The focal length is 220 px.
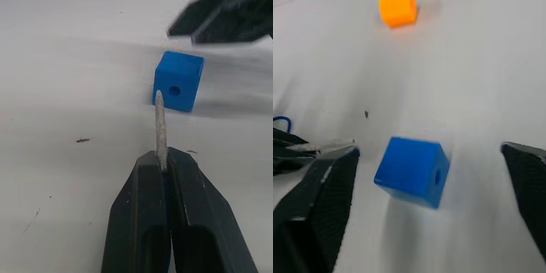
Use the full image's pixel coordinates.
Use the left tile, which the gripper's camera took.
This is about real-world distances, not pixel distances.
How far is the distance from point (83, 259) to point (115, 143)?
0.06m

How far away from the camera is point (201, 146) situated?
0.13 meters

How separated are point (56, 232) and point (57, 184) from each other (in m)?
0.02

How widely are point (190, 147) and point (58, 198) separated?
0.246 feet

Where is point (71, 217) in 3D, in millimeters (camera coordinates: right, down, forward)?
(-28, 35, 97)

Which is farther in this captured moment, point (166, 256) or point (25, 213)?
point (25, 213)

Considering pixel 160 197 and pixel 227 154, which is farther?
pixel 227 154

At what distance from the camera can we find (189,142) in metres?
0.13

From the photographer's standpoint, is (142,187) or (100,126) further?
(100,126)

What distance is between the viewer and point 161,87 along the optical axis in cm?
14.7

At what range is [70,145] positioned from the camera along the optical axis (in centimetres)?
12.7

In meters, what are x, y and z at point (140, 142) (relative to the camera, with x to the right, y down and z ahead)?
(0.002, 0.004, 0.130)

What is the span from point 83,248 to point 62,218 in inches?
0.66

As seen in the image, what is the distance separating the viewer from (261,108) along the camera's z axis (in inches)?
6.30

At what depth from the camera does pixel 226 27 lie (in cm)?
12.6

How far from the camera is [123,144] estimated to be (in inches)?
5.05

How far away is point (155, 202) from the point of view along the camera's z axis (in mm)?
62
